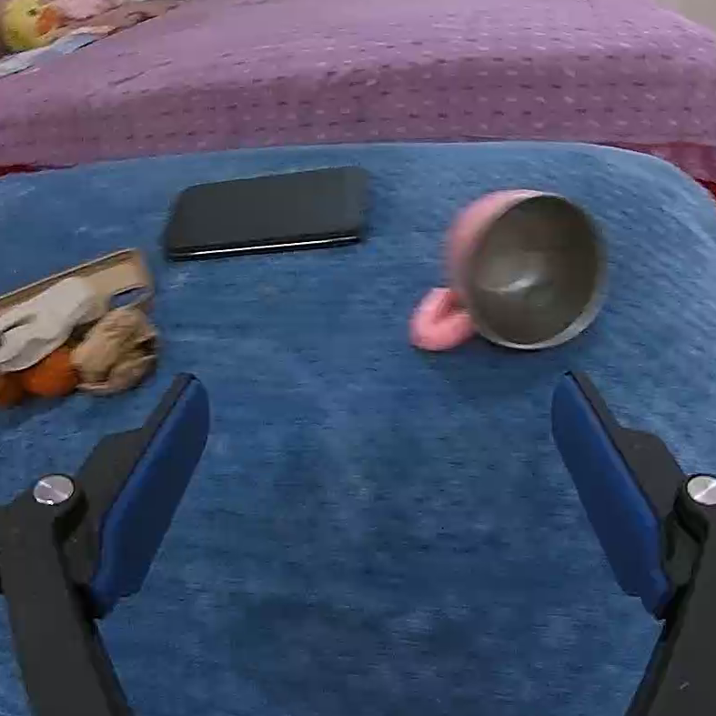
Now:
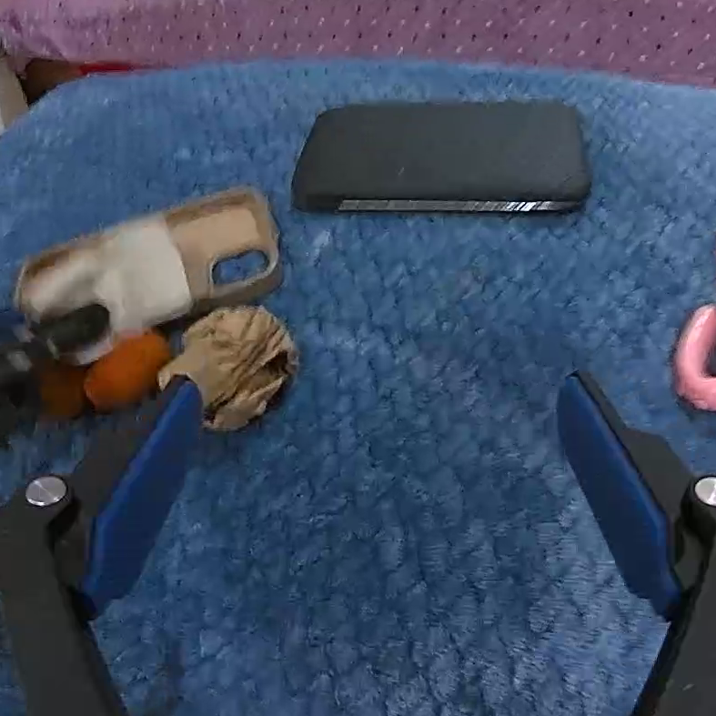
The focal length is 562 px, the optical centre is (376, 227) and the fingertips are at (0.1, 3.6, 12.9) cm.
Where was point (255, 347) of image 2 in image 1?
[132, 331]
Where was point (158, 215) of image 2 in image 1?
[70, 271]
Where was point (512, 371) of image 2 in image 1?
[301, 341]
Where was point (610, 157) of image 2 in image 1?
[387, 201]
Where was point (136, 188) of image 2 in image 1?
[50, 255]
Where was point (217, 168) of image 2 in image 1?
[110, 237]
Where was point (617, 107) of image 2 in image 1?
[399, 166]
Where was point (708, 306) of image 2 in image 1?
[443, 288]
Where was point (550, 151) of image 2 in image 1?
[339, 201]
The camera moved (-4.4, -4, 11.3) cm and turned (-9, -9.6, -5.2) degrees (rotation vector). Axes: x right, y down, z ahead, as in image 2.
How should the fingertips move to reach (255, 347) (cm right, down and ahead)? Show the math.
In image 1: (132, 331)
Lens distortion: noticeable, but triangulation still works here
Without the rotation = (132, 331) rotated by (9, 9.6, 5.2) degrees = (236, 221)
Shift in y = 221 - 347 = -126 px
Pixels from centre = 221 - 227 = -6 px
Depth = (focal length * move down - pixels from centre * move ahead) / shift = (562 * (-4) - (-6) * 11.3) / (-126) = (-2248 - (-67.8)) / (-126) = -2180.2 / (-126) = 17.3 cm
Right of the camera: about -3.9 cm
Down from the camera: about 3.8 cm
Offset = (right, down, depth) - fingertips = (-3.9, 3.8, 17.3) - (0.1, 3.6, 12.9) = (-4.0, 0.2, 4.4) cm
Would the fingertips close on that exact spot? no
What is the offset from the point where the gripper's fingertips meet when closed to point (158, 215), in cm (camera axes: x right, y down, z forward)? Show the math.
In image 1: (70, 271)
Lens distortion: noticeable, but triangulation still works here
Without the rotation = (70, 271) rotated by (9, 9.6, 5.2) degrees = (183, 161)
Shift in y = 161 - 215 = -54 px
Pixels from centre = 161 - 227 = -66 px
Depth = (focal length * move down - pixels from centre * move ahead) / shift = (562 * (-4) - (-66) * 11.3) / (-54) = (-2248 - (-745.8)) / (-54) = -1502.2 / (-54) = 27.8 cm
Right of the camera: about -11.4 cm
Down from the camera: about -0.6 cm
Offset = (right, down, depth) - fingertips = (-11.4, -0.6, 27.8) - (0.1, 3.6, 12.9) = (-11.5, -4.2, 14.9) cm
Would the fingertips close on that exact spot? no
